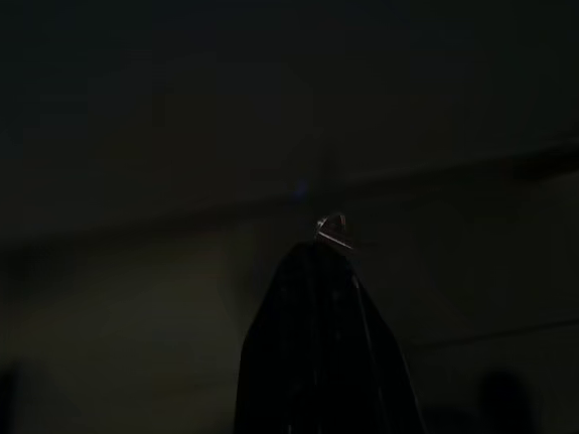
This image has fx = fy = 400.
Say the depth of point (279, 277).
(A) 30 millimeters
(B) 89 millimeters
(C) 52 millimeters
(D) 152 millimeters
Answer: B
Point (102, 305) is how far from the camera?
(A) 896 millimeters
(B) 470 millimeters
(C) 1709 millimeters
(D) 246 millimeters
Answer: A
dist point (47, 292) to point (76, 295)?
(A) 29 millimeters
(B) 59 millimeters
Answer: B
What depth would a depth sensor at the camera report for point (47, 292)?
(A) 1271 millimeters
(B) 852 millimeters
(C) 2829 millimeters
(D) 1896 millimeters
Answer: B
